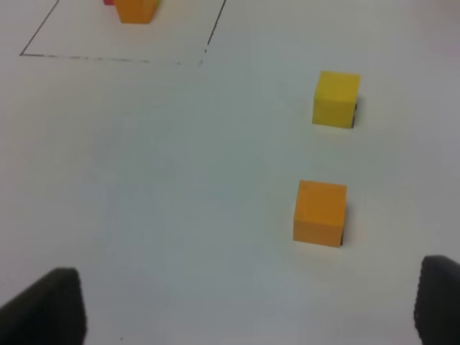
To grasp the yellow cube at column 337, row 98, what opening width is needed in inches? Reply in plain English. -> 1.6 inches
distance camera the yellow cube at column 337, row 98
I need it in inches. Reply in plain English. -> The depth is 16.5 inches.
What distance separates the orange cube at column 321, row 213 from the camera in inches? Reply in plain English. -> Somewhere near 13.5 inches.
